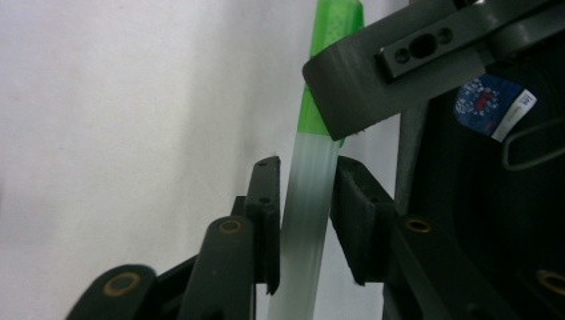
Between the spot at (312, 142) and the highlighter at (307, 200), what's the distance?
~1.7 cm.
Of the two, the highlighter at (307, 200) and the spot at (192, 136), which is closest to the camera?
The highlighter at (307, 200).
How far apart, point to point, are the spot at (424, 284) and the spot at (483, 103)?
~25.1 cm.
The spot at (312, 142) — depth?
~8.5 cm.
